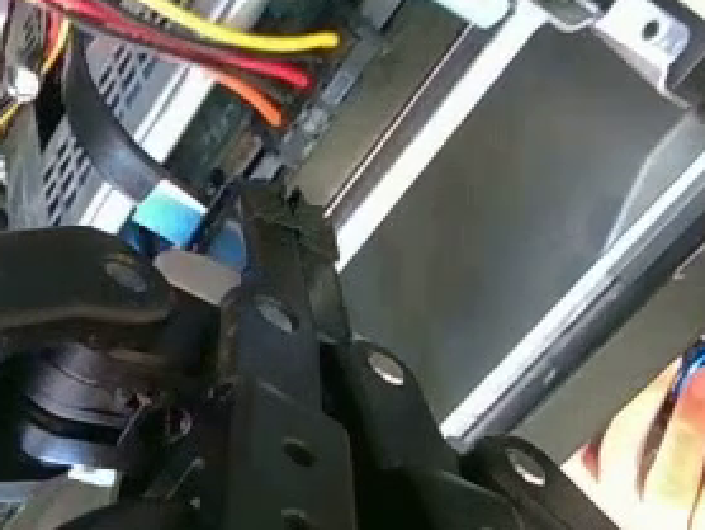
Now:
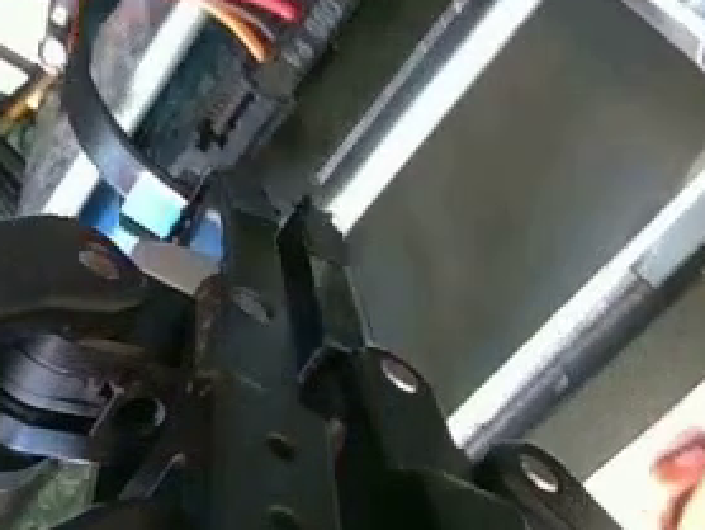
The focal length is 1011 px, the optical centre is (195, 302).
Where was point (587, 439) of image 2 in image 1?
[568, 427]
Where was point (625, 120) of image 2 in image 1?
[577, 118]
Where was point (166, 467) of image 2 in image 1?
on the gripper
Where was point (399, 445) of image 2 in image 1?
on the gripper
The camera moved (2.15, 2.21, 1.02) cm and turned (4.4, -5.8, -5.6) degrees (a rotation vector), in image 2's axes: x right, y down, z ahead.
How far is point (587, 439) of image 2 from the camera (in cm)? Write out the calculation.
Match in image 1: (568, 427)
Lens distortion: small
Without the rotation = (568, 427) rotated by (-4.4, 5.8, 5.6) degrees = (676, 557)
Parallax in y = 557 − 439 = 118 px
Pixels from centre = 557 − 302 = 255 px
Depth = (focal length × move down − pixels from centre × move ahead) ÷ parallax = (1011 × 2.21 − 255 × 1.02) ÷ 118 = (2234.31 − 260.1) ÷ 118 = 1974.21 ÷ 118 = 16.7 cm
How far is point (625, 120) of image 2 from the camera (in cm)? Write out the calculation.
Match in image 1: (577, 118)
Lens distortion: small
Without the rotation = (577, 118) rotated by (-4.4, 5.8, 5.6) degrees = (708, 235)
Parallax in y = 235 − 120 = 115 px
Pixels from centre = 235 − 302 = -67 px
Depth = (focal length × move down − pixels from centre × move ahead) ÷ parallax = (1011 × 2.21 − (-67) × 1.02) ÷ 115 = (2234.31 − (-68.34)) ÷ 115 = 2302.65 ÷ 115 = 20.0 cm
